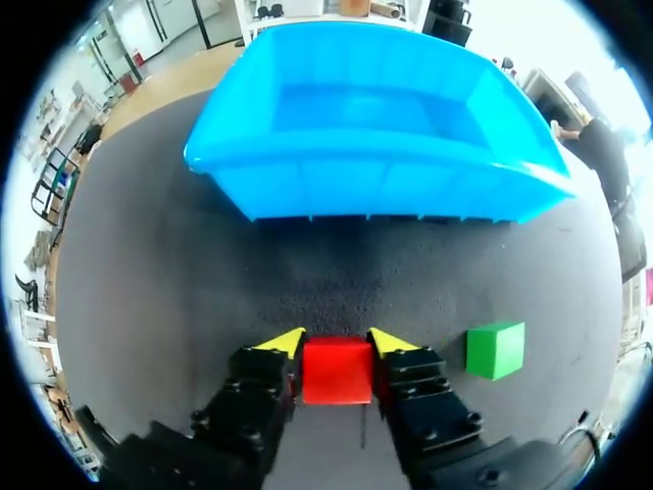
- red cube (x, y): [337, 370]
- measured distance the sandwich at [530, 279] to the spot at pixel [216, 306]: Not in view.
